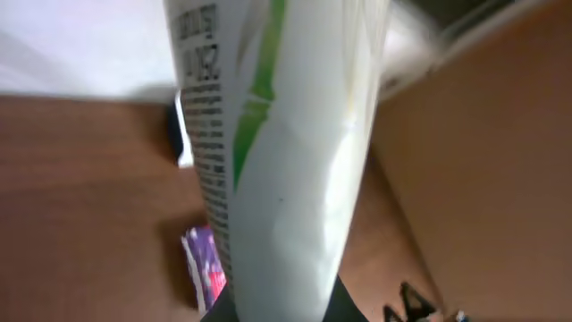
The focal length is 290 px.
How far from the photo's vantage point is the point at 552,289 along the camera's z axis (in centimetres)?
86.5

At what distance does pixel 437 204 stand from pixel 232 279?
3.742 feet

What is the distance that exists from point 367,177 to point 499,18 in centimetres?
63.9

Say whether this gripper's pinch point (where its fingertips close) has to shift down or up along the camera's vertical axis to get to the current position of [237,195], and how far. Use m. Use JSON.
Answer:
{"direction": "up", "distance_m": 0.027}

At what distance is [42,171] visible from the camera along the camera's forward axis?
1.374 ft

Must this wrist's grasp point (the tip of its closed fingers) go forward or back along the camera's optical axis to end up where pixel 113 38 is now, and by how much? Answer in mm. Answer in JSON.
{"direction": "forward", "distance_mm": 303}

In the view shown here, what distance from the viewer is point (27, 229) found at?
0.382 m

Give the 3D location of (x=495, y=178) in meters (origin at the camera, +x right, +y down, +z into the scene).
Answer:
(0.669, 0.054, 0.922)

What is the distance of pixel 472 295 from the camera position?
1.007 meters

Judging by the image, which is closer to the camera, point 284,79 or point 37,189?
point 284,79

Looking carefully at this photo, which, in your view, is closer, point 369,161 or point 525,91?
point 525,91

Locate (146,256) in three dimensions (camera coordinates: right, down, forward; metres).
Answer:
(-0.228, 0.153, 0.466)

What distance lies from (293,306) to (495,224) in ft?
3.683

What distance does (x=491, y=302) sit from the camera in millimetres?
972

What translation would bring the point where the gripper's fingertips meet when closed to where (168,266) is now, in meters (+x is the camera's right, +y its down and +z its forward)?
(-0.197, 0.142, 0.386)

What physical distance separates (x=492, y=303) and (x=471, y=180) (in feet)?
1.390

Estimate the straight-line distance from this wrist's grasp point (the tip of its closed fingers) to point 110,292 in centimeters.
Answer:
43.6

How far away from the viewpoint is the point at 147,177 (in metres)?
0.520

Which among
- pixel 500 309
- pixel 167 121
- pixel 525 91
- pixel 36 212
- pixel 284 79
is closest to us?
pixel 284 79

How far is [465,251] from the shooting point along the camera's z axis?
3.306 feet

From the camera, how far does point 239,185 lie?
0.190 feet

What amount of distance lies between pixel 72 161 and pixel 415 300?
2.268 ft

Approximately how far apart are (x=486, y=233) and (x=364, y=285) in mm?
489

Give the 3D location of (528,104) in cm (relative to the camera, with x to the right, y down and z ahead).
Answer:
(71.3, -17.0, 84.7)

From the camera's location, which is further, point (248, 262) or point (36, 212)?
point (36, 212)

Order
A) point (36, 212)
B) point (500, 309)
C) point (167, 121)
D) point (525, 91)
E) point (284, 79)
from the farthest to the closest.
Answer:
point (500, 309) → point (525, 91) → point (167, 121) → point (36, 212) → point (284, 79)

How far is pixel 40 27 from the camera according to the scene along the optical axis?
34.5 centimetres
